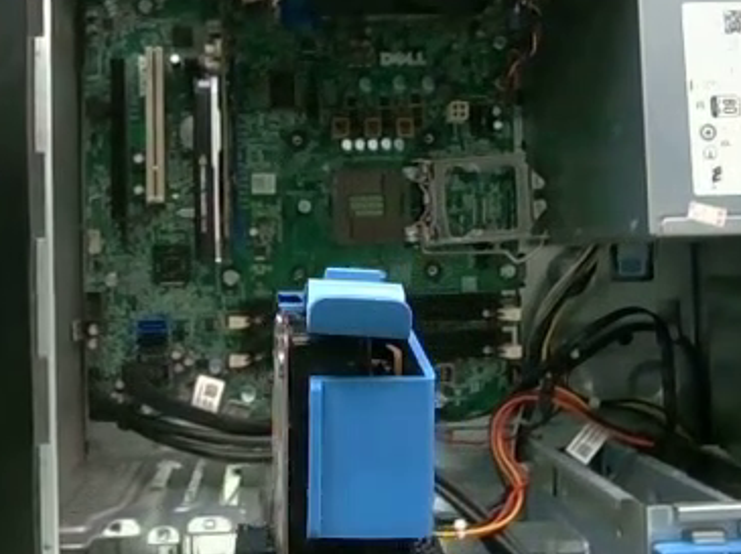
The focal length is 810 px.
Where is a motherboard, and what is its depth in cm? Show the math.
Location: (264, 149)
Edges: (88, 204), (536, 204)
Size in the image = 536 − 88 = 448 px
True size ≈ 24.5 cm
Depth = focal length × true size ÷ size in the image = 810 × 24.5 ÷ 448 = 44.3 cm
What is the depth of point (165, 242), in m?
0.45
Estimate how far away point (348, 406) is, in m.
0.13
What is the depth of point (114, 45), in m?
0.45
